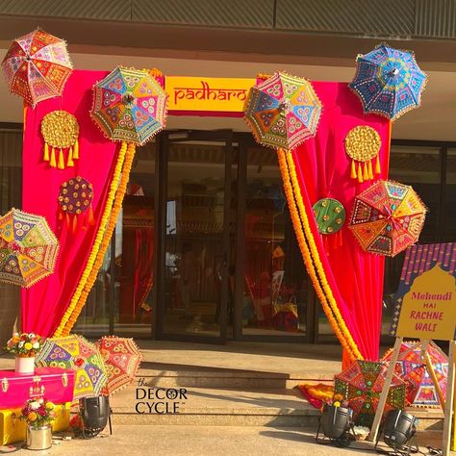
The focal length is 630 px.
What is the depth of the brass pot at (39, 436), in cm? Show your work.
Endpoints: (26, 438), (52, 438)
Actual size ~ 19.0 cm
Size in the image = 52 - 26 = 26 px
Distance = focal length * actual size / size in the image = 630 * 19.0 / 26 = 460.4 cm
